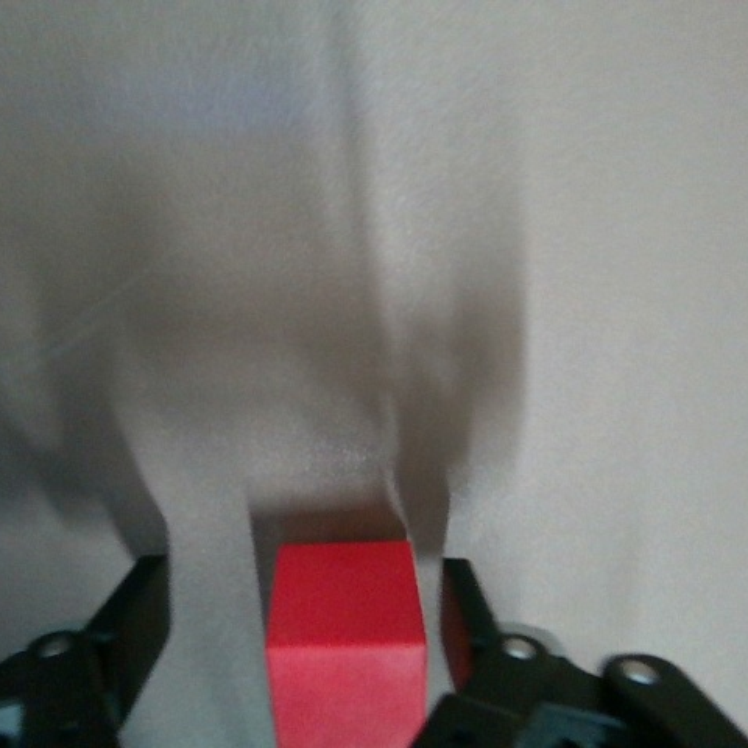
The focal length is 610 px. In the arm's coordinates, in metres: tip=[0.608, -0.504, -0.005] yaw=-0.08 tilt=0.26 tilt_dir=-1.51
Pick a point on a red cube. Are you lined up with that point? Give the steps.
Red cube: at (345, 639)
Spot straight below the gripper: (305, 609)
Offset right in the picture ≈ 0.011 m
Offset up in the picture ≈ 0.019 m (measured in the arm's xy plane; from this camera angle, the point appears below the landing spot)
Picture right, in the arm's axes = (cos(yaw), sin(yaw)) = (cos(-0.08), sin(-0.08)) = (0.997, -0.080)
Picture up, in the arm's axes = (-sin(yaw), cos(yaw)) = (0.080, 0.997)
Move = offset right × picture right + offset up × picture up = 0.011 × (0.997, -0.080) + 0.019 × (0.080, 0.997) = (0.012, 0.018) m
New position = tip + move = (0.608, -0.504) + (0.012, 0.018) = (0.620, -0.486) m
Distance to move = √(0.012² + 0.018²) = 0.022 m
Lined up (within 0.02 m)? 0.022 ≥ 0.02, so no
